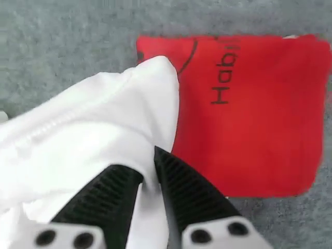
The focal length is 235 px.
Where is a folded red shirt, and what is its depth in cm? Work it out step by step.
Position in the image: (249, 114)
Endpoints: (234, 35), (234, 197)
Size in the image = 197 − 35 = 162 px
Actual size ≈ 15.1 cm
Distance from the camera = focal length × actual size / size in the image = 235 × 15.1 / 162 = 21.9 cm
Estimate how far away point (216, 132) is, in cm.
22.2
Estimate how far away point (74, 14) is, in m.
0.219
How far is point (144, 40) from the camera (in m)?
0.212
